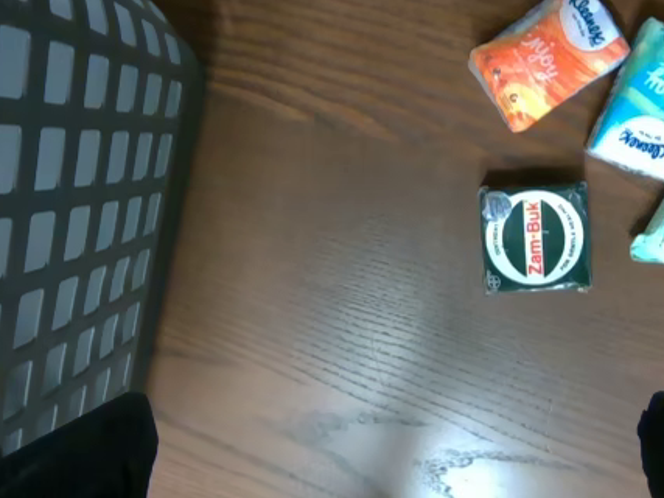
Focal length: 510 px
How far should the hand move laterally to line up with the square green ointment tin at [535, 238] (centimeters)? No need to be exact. 8 right
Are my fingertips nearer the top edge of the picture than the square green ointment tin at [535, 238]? no
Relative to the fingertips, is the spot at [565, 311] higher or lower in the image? higher
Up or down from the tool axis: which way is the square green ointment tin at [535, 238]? down
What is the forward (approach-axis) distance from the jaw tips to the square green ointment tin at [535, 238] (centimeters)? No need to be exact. 20
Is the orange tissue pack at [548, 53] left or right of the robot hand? right
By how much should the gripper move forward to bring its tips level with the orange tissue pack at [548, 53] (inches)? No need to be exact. 9
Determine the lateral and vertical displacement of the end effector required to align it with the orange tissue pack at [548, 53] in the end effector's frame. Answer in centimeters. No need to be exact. 8 right / 4 up
